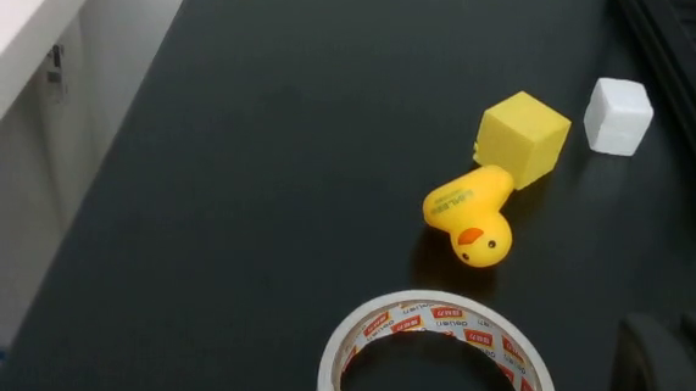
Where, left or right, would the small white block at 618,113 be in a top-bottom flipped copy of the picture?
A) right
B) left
A

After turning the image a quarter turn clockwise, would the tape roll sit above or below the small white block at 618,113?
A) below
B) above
B

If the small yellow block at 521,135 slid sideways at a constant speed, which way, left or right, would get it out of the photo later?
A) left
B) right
A

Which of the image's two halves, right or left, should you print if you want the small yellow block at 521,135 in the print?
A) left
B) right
B

